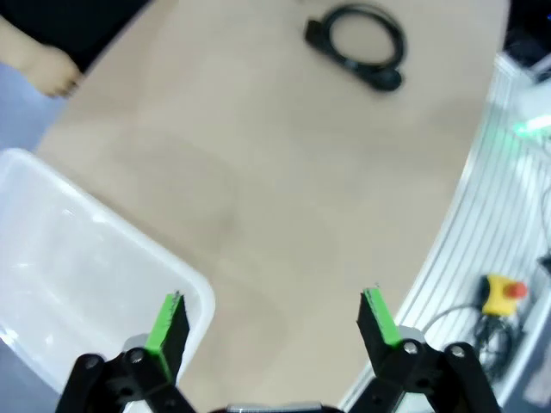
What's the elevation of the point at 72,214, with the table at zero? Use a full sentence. Measured up from the table, the point at 72,214 is at 0.016 metres.
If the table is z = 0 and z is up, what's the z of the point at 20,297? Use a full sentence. The point at 20,297 is 0.027 metres above the table.
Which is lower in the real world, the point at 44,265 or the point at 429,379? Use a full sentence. Of the point at 44,265 and the point at 429,379, the point at 44,265 is lower.
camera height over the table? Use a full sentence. The camera is 0.397 metres above the table.
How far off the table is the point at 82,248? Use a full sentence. Relative to the table, the height of the point at 82,248 is 0.016 metres.
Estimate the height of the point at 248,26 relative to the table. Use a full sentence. The point at 248,26 is 0.000 metres above the table.
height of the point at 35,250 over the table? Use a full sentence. Measured up from the table, the point at 35,250 is at 0.015 metres.
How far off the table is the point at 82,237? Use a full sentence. The point at 82,237 is 0.016 metres above the table.
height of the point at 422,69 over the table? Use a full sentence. Measured up from the table, the point at 422,69 is at 0.000 metres.
